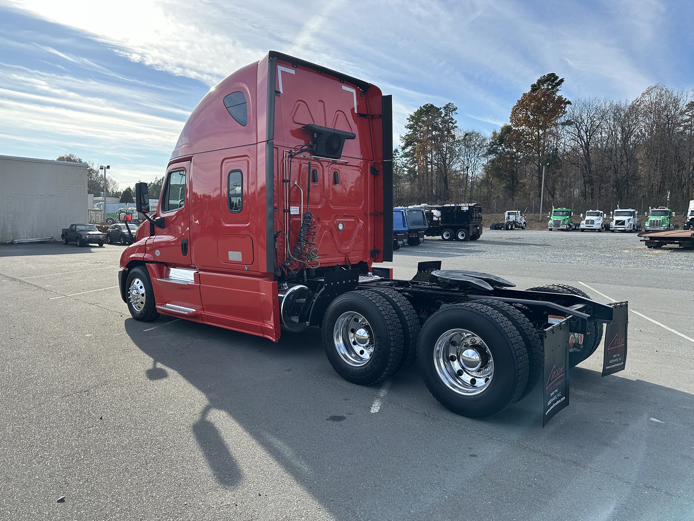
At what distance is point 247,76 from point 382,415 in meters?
4.15

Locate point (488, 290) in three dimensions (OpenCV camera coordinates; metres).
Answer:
(1.45, 0.31, 4.75)

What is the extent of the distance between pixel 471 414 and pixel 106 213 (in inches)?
3129

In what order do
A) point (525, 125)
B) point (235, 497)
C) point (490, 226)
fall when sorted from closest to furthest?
point (235, 497), point (490, 226), point (525, 125)

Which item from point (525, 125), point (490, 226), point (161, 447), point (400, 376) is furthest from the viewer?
point (525, 125)

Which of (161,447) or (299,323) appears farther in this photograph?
(299,323)

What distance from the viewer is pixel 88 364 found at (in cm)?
541

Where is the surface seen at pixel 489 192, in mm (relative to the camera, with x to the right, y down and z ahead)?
(22147, -10627, 72312)

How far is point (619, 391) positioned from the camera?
4555 millimetres

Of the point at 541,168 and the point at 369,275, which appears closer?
the point at 369,275

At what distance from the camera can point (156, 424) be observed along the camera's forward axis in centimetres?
383

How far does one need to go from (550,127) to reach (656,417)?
66359mm

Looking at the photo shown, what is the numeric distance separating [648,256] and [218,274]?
61.4 ft

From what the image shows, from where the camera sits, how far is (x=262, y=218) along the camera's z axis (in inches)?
212

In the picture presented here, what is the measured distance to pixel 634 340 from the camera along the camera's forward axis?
6.37 meters

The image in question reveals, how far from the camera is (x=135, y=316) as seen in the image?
7590 millimetres

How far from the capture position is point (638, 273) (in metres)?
13.6

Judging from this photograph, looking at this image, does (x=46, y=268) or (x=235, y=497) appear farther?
(x=46, y=268)

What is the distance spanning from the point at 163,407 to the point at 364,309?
2.06 m

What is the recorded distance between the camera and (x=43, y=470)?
3117 mm

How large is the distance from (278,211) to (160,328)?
3.20m

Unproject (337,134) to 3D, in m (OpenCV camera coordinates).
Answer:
(-0.12, -1.62, 5.99)

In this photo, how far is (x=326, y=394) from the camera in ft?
14.8
